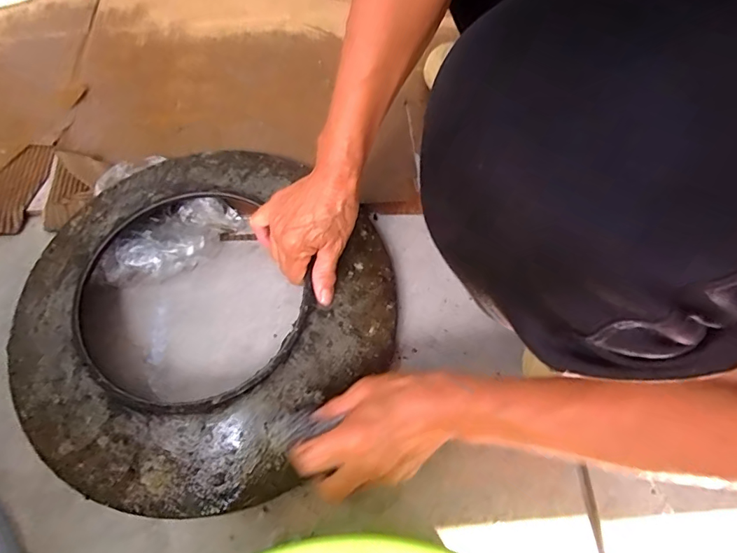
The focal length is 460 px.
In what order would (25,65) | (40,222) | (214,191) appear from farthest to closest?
1. (25,65)
2. (40,222)
3. (214,191)

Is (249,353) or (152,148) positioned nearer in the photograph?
(249,353)

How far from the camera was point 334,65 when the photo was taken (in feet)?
2.033

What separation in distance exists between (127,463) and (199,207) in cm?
26.4

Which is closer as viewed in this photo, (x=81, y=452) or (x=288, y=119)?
(x=81, y=452)

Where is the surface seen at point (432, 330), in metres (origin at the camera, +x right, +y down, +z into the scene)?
(0.066, 0.055, 0.471)

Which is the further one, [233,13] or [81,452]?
[233,13]

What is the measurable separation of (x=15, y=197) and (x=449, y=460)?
562 millimetres

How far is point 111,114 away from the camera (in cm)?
58.3

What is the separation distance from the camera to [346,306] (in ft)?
1.450

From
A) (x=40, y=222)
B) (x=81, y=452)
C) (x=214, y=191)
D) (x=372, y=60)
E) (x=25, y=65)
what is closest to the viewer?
(x=372, y=60)

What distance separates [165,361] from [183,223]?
15.5 cm

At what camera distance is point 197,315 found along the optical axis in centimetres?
47.9

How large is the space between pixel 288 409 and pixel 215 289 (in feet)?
0.539

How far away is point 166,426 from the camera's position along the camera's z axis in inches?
15.32

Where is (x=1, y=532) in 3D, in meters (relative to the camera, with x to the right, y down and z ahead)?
(-0.319, 0.222, 0.398)

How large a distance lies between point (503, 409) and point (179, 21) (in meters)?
0.682

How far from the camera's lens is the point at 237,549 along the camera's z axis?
15.36 inches

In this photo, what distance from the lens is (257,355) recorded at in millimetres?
464

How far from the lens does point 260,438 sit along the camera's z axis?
1.301ft

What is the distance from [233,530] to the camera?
39.4 cm

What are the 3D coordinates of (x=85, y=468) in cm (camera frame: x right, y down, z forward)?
(-24.3, 16.5, 39.5)

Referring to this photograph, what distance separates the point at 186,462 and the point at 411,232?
317 millimetres
